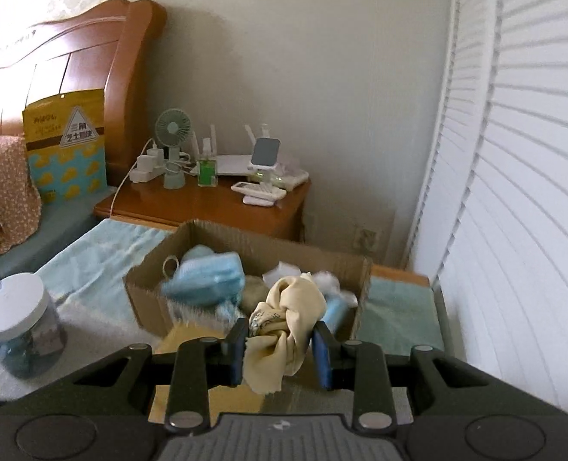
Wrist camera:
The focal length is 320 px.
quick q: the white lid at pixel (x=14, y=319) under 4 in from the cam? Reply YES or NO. NO
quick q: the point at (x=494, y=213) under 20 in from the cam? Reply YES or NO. YES
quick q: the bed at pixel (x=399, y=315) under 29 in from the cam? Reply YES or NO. YES
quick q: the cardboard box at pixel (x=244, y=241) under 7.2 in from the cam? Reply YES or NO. NO
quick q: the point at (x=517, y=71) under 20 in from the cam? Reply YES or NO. YES
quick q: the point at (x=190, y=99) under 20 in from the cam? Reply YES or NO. NO
